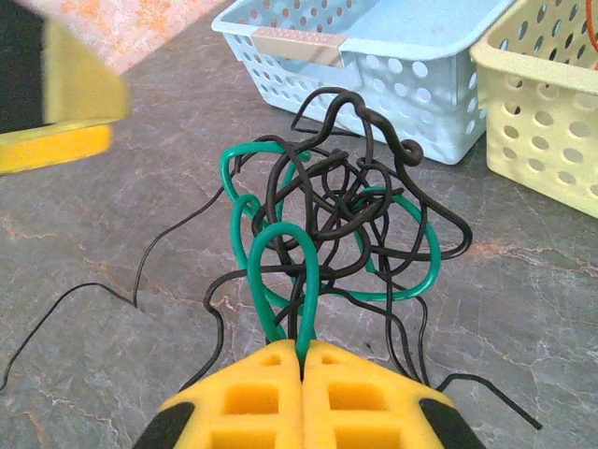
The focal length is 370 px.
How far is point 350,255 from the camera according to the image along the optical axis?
0.701 ft

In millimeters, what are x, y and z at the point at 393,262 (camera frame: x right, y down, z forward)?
(50, 23, 202)

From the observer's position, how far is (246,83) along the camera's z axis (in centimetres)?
38.2

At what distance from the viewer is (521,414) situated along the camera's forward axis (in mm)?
144

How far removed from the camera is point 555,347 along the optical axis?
0.153m

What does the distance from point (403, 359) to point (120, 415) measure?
0.523 ft

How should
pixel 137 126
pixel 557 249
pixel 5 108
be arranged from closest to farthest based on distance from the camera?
pixel 5 108 < pixel 557 249 < pixel 137 126

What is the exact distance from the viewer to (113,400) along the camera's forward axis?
0.690ft

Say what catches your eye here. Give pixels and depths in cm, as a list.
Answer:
- blue basket (392, 56): 17.1 cm

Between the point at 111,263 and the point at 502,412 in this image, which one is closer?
the point at 502,412

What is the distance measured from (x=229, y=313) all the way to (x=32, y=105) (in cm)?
14.2

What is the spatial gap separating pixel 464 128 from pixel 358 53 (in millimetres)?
72

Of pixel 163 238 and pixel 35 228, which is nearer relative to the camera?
pixel 163 238

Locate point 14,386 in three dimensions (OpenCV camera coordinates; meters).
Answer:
(-0.193, 0.111, 0.243)

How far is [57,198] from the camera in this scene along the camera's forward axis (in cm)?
37.6

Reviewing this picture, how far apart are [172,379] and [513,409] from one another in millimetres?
170

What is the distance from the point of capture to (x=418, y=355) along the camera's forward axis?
0.556 feet

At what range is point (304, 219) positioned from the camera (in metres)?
0.242
